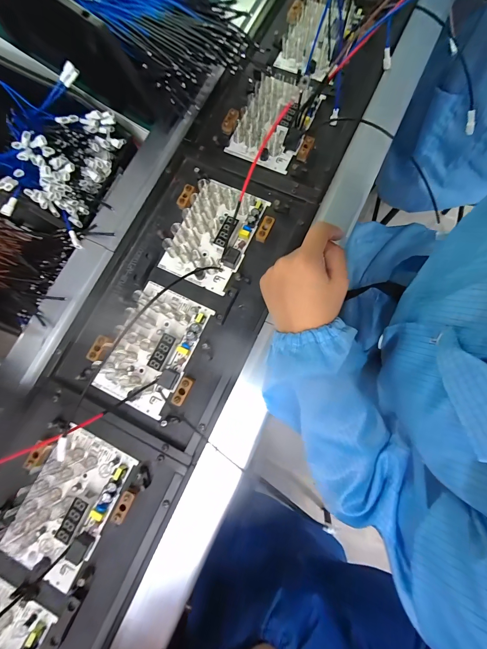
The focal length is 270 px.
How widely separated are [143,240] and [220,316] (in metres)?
0.141

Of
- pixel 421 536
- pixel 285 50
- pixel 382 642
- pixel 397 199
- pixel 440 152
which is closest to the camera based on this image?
pixel 421 536

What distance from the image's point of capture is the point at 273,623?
28.5 cm

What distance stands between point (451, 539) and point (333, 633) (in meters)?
0.189

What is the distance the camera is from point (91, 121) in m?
0.347

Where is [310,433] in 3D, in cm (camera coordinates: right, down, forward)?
(6.8, 11.2, 28.1)

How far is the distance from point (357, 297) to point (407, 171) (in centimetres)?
50.8

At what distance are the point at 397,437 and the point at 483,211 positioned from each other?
0.761 ft

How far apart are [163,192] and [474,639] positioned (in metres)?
0.472

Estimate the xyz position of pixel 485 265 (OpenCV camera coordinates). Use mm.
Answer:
(193, -47, 219)

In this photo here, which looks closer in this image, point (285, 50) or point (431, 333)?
point (431, 333)

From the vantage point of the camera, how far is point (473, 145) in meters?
0.591

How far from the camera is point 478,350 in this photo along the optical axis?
190 mm

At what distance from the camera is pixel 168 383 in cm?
29.6

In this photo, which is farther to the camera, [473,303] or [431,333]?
[431,333]

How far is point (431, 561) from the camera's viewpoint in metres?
0.189

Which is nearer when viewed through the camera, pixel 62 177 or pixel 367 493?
pixel 367 493

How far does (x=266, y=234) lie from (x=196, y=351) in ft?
0.533

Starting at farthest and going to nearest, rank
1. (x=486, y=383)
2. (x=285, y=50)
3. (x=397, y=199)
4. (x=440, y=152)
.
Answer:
(x=397, y=199)
(x=440, y=152)
(x=285, y=50)
(x=486, y=383)

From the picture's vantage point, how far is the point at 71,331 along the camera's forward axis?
326mm

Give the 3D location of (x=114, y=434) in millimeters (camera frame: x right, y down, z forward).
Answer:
(-140, 120, 298)

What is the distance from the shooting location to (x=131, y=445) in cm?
29.7

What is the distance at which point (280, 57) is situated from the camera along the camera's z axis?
1.301ft
